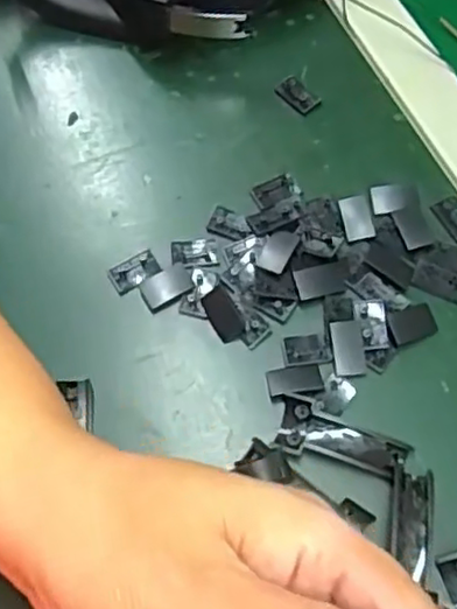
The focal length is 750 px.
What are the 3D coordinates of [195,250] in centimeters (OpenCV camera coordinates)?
(-1.7, -2.9, 39.0)

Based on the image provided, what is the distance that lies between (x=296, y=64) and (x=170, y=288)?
0.540 ft

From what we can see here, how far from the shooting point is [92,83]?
1.448 ft

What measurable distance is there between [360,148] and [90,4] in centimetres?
18.7

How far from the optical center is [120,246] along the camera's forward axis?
39.3 centimetres

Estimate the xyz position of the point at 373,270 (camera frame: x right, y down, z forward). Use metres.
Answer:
(0.074, -0.018, 0.382)

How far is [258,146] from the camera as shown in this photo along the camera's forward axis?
417 millimetres

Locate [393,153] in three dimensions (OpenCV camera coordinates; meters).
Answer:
(0.093, -0.085, 0.412)

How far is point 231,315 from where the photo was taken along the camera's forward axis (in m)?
0.376

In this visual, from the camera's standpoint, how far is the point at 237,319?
1.231 feet

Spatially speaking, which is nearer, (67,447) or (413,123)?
(67,447)

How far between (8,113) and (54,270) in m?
0.125

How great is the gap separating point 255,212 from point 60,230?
0.347 ft

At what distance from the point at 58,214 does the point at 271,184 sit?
0.117 metres

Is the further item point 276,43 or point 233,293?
point 276,43

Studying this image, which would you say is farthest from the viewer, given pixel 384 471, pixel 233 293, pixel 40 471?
pixel 233 293

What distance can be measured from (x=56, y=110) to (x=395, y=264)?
21.5cm

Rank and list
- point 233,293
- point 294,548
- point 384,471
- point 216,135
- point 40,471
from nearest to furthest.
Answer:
point 294,548 < point 40,471 < point 384,471 < point 233,293 < point 216,135

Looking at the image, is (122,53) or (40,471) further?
(122,53)

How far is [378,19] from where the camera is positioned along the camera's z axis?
446mm

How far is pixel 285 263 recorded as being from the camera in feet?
1.250

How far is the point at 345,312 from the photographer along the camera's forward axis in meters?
0.373

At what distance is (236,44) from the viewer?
1.469ft
